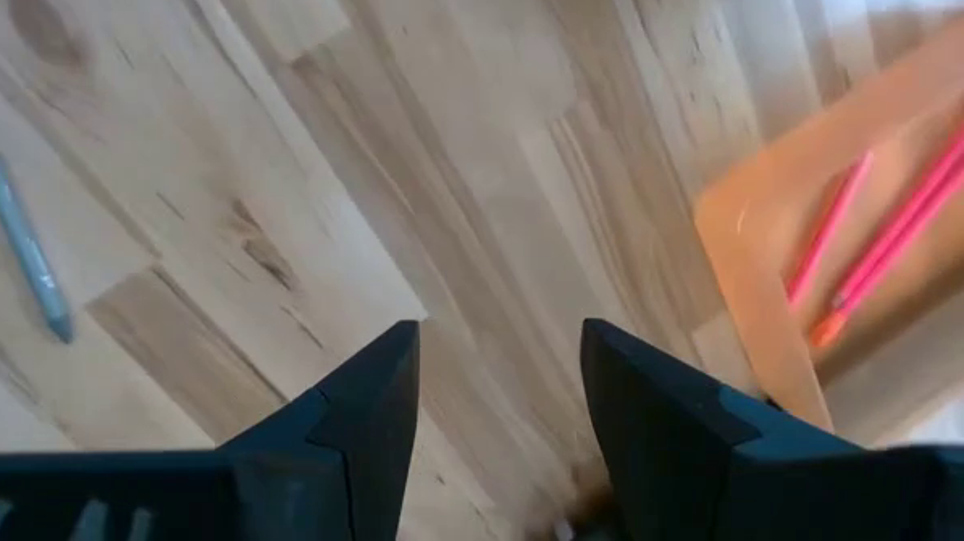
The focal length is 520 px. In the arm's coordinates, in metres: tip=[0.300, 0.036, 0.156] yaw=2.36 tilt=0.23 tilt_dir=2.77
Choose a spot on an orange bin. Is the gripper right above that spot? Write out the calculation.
Orange bin: pixel (738, 267)
Going straight down, the gripper lands at: (409, 201)
Error right in the picture ~ 0.191 m
Error up in the picture ~ -0.042 m
Picture right, in the arm's axes = (cos(yaw), sin(yaw)) = (cos(2.36), sin(2.36)) = (-0.710, 0.704)
Picture up, in the arm's axes = (-sin(yaw), cos(yaw)) = (-0.704, -0.710)
Move = error right * picture right + error up * picture up = 0.191 * (-0.710, 0.704) + (-0.042) * (-0.704, -0.710) = (-0.106, 0.164) m
Target = tip + move = (0.300, 0.036) + (-0.106, 0.164) = (0.194, 0.200) m
Length of the move = sqrt((-0.106)**2 + 0.164**2) = 0.195 m
Lined up (within 0.02 m)? 0.195 >= 0.02, so no
